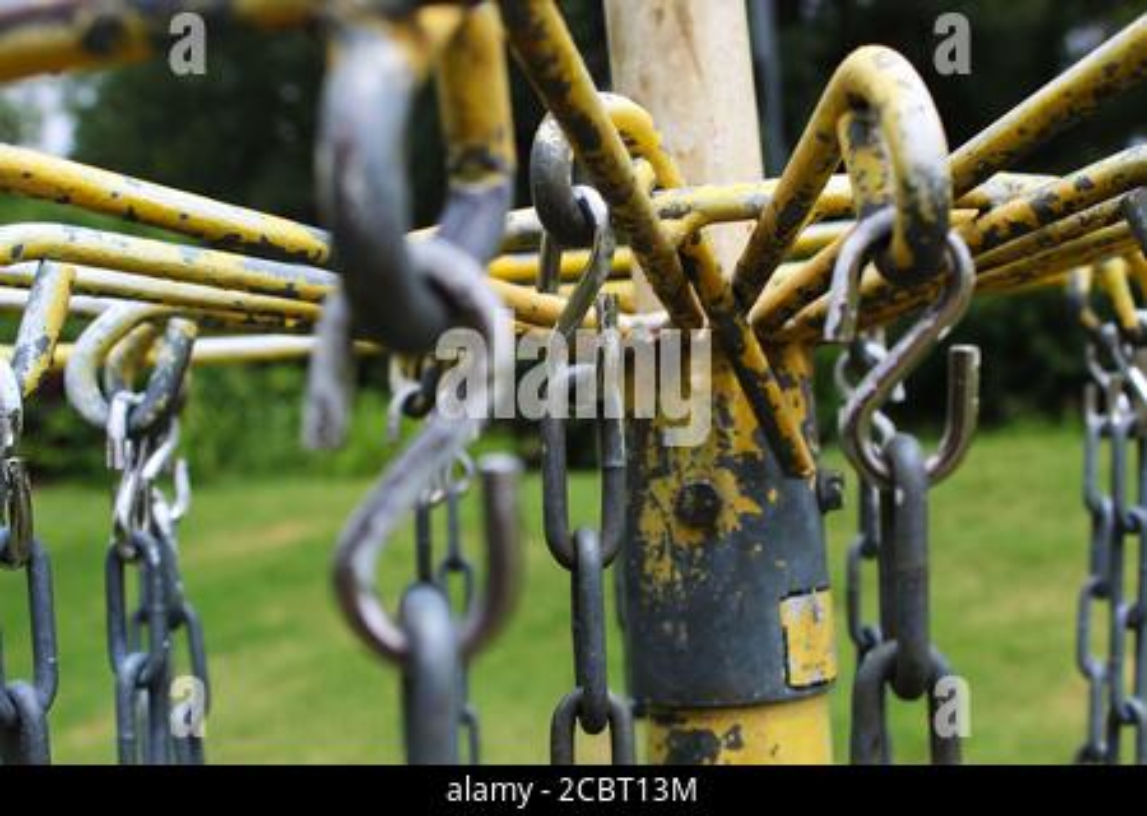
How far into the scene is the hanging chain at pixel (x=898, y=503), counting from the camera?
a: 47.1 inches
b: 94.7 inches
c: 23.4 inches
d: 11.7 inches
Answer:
c
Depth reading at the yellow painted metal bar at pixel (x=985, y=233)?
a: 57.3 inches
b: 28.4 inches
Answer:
b
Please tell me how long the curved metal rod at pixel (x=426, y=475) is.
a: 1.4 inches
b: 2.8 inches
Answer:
b
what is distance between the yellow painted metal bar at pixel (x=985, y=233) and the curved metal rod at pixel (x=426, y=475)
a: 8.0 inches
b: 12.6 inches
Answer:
b
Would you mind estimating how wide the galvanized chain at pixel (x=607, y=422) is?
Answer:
0.8 inches
